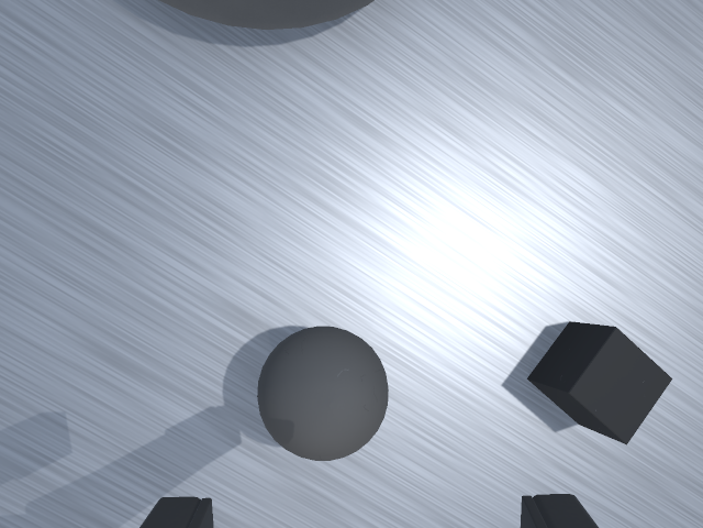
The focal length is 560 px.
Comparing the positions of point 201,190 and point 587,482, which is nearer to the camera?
point 201,190

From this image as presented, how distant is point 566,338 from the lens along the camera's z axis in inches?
11.28

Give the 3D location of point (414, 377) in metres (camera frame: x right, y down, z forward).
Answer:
(0.032, 0.057, 0.279)

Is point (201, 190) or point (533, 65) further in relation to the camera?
point (533, 65)

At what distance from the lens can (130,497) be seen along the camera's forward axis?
25.2 cm

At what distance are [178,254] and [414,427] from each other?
0.468 feet

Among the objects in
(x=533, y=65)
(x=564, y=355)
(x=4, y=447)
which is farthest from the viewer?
(x=533, y=65)

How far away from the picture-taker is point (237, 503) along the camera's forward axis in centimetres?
26.1

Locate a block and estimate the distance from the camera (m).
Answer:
[600,380], 0.256 m

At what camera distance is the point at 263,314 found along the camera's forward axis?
0.27m

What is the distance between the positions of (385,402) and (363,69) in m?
0.16

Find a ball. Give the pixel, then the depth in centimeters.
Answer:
(322,393), 21.4 centimeters

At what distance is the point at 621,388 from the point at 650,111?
0.517 ft

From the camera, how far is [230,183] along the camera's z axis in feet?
0.87

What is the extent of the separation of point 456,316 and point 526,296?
40 mm

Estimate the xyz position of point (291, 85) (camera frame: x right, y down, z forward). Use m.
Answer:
(-0.029, -0.088, 0.273)

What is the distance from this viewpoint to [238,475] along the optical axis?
10.30 inches

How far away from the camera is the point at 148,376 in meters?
0.26

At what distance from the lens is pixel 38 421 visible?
246 millimetres
